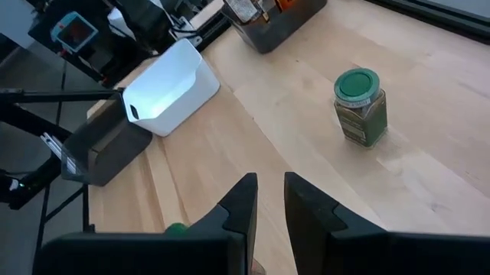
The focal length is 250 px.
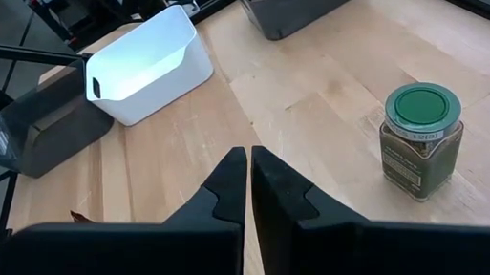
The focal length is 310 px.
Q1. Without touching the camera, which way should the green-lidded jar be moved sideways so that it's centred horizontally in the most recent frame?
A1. left

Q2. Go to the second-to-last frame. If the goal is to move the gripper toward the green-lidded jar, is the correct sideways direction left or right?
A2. right

